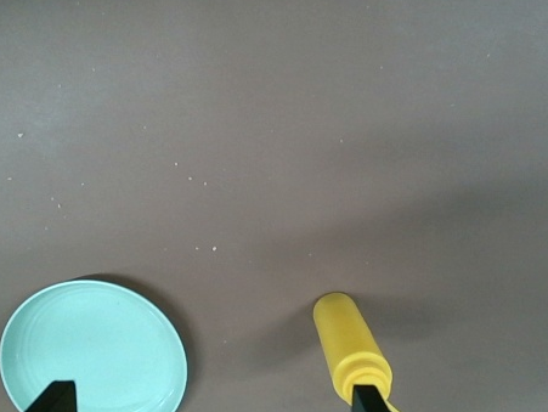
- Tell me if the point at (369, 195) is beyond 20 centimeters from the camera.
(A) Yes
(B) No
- A
